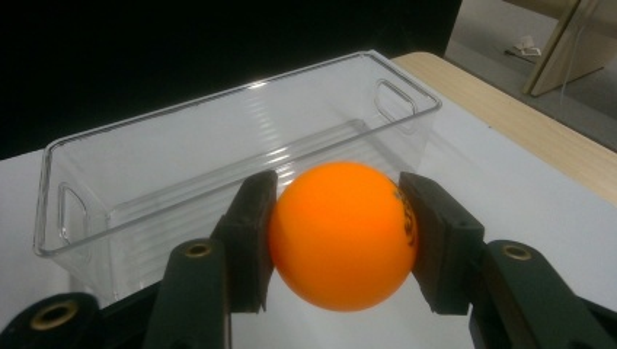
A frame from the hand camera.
### How far into the scene is the orange ball @ (342, 234), counting from the camera? (Unit: metres)
0.07 metres

### The point at (376, 147) is how far from the camera? (Unit: metres)
0.22 metres

### Camera-to-point at (463, 169) range? (Unit: metres)
0.28 metres

